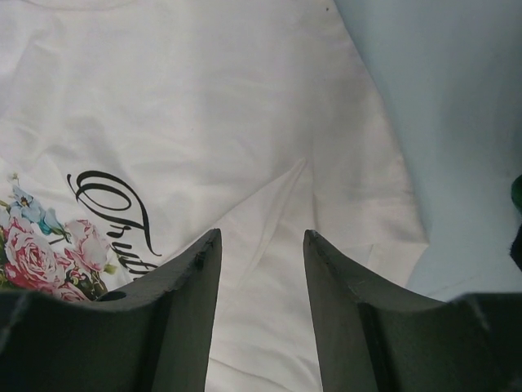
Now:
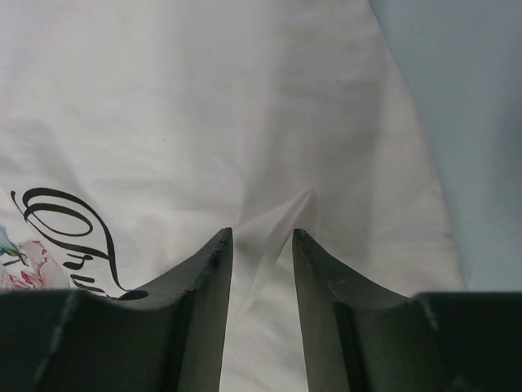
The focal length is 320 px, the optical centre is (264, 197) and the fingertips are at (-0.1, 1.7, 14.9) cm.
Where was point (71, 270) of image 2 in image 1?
[113, 238]
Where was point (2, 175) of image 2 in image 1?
[62, 161]
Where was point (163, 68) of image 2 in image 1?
[193, 74]
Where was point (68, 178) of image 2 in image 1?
[113, 163]
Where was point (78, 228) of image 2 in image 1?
[120, 203]
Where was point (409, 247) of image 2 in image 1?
[380, 203]
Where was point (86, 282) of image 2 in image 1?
[125, 248]
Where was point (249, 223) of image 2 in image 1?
[257, 192]
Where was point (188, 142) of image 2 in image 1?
[210, 131]
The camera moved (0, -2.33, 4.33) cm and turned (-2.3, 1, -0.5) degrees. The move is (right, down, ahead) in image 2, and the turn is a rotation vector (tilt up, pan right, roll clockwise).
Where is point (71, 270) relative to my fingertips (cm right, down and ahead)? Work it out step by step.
Match in image 1: (113, 238)
Lens distortion: small
With the camera's turn undone = (113, 238) rotated by (2.3, -1, 0.5) degrees = (106, 224)
Disparity in y = 224 − 270 = -46 px
Pixels from centre = 224 − 197 = 27 px
Depth = (focal length × move down − pixels from centre × move ahead) ÷ disparity = (320 × (-2.33) − 27 × 4.33) ÷ (-46) = (-745.6 − 116.91) ÷ (-46) = -862.51 ÷ (-46) = 18.8 cm
Right of the camera ≈ -11.5 cm
Down from the camera ≈ 4.3 cm
Offset = (right, down, depth) − fingertips = (-11.5, 4.3, 18.8) − (-0.1, 1.7, 14.9) = (-11.4, 2.6, 3.9) cm
Between the fingers? no
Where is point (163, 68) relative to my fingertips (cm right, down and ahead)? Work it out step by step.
Match in image 1: (193, 74)
Lens distortion: small
With the camera's turn undone = (193, 74) rotated by (2.3, -1, 0.5) degrees = (187, 58)
Disparity in x = 187 − 163 = 24 px
Pixels from centre = 187 − 264 = -77 px
Depth = (focal length × move right − pixels from centre × move ahead) ÷ disparity = (320 × 0 − (-77) × 4.33) ÷ 24 = (0 − (-333.41)) ÷ 24 = 333.41 ÷ 24 = 13.9 cm
Right of the camera = (x − centre x) × depth ÷ focal length = (163 − 264) × 13.9 ÷ 320 = -4.4 cm
Down from the camera = (y − centre y) × depth ÷ focal length = (68 − 197) × 13.9 ÷ 320 = -5.6 cm
Offset = (right, down, depth) − fingertips = (-4.4, -5.6, 13.9) − (-0.1, 1.7, 14.9) = (-4.3, -7.3, -1.0) cm
Between the fingers? no
